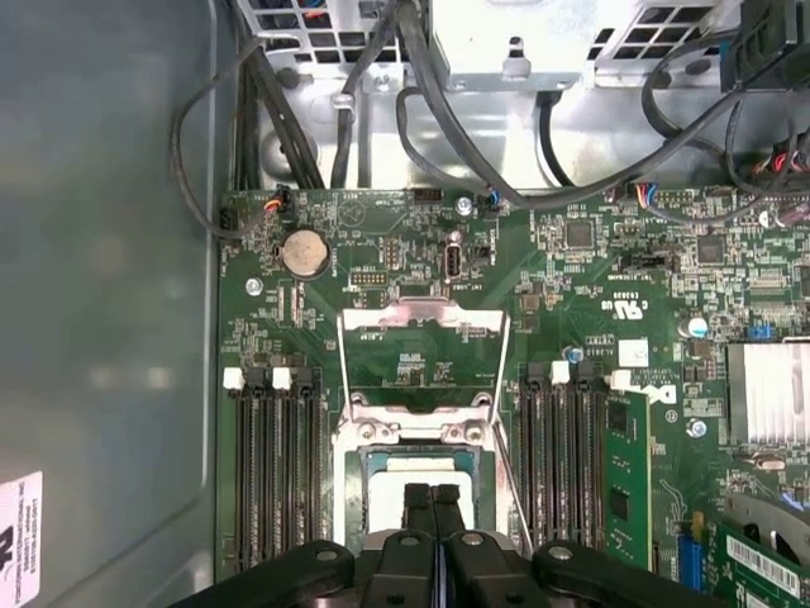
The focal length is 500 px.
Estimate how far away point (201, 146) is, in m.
0.214
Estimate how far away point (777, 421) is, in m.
0.208
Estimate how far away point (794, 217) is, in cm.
21.9
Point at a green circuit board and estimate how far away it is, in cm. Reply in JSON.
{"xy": [620, 469], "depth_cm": 19.9}
